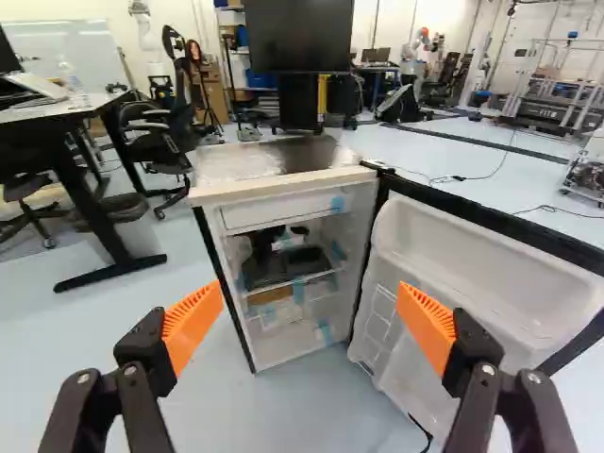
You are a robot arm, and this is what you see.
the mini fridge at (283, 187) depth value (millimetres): 493
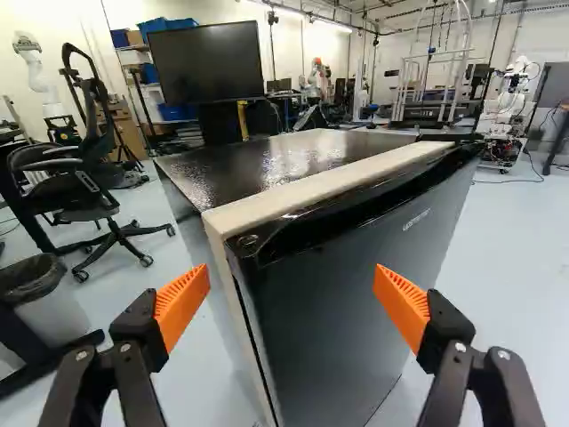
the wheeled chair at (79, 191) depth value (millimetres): 1023
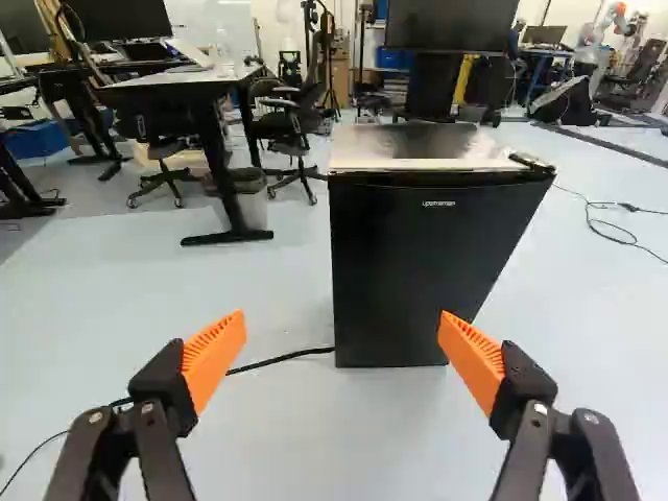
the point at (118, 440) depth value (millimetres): 99
